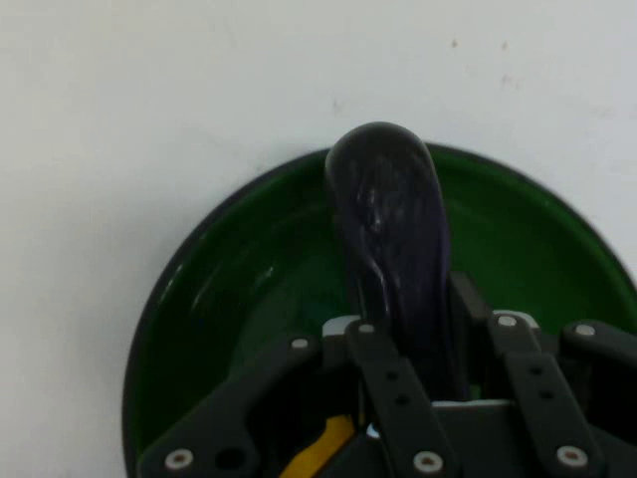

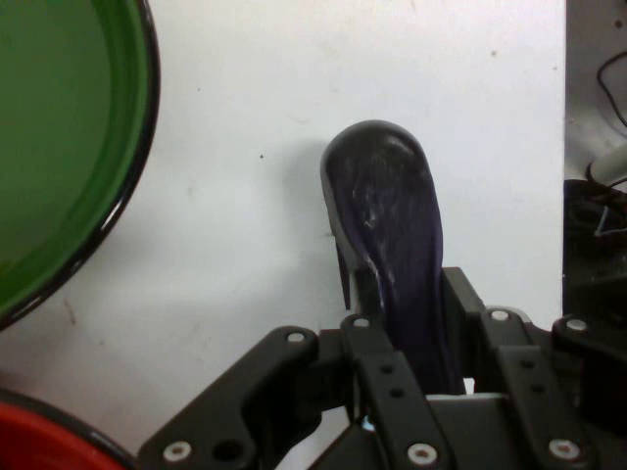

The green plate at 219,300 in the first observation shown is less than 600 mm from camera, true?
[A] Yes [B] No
A
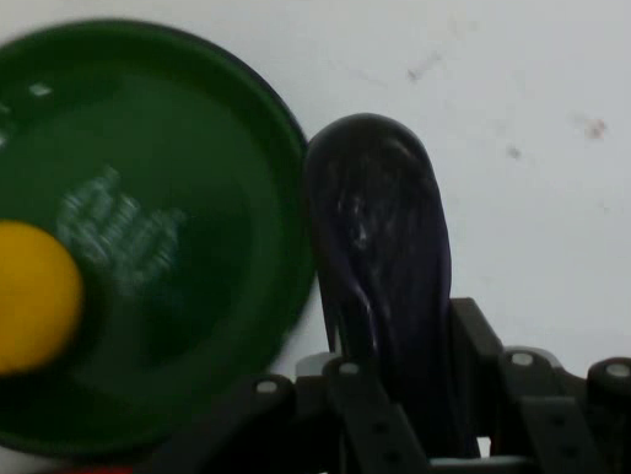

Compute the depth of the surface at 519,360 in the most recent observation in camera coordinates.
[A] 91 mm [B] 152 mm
B
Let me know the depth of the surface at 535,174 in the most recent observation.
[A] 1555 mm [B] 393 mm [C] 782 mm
B
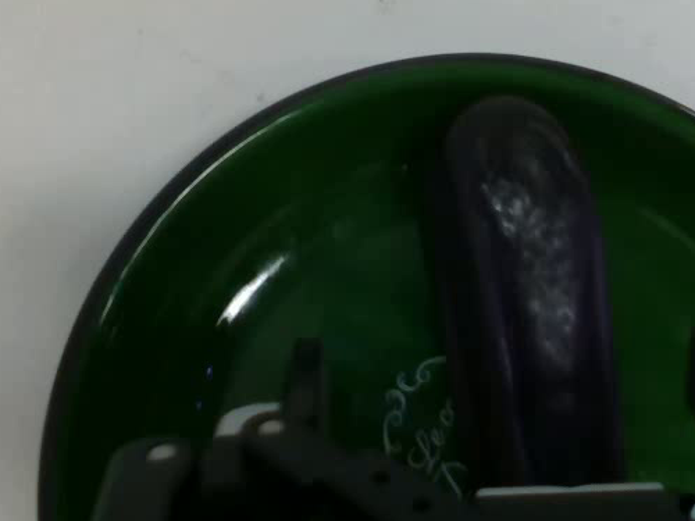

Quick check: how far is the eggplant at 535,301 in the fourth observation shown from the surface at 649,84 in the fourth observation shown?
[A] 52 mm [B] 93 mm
B
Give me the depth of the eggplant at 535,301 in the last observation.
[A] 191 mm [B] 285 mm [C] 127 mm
A
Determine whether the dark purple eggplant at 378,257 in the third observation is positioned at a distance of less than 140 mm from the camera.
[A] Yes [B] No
B
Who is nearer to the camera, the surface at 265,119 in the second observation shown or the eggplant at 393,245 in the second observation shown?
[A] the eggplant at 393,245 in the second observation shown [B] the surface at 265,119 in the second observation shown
A
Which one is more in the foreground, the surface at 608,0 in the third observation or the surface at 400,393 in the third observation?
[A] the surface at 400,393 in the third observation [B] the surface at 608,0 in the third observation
A
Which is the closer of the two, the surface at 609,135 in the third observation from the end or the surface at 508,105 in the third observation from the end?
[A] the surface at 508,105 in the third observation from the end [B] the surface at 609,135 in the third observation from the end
A
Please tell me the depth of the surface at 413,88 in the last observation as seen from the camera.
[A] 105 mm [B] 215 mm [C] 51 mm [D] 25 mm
B
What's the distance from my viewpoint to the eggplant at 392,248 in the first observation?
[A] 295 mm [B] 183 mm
B
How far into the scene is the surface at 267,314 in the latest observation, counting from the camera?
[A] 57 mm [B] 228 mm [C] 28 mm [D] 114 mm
B
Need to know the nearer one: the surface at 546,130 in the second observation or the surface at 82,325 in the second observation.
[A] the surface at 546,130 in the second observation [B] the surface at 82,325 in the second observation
B
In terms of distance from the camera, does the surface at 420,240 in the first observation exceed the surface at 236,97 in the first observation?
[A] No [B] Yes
A
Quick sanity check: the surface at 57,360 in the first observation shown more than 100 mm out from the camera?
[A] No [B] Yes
B
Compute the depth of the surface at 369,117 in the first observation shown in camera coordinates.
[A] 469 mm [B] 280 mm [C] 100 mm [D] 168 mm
B
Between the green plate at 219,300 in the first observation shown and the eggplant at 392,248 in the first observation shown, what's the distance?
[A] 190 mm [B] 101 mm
B
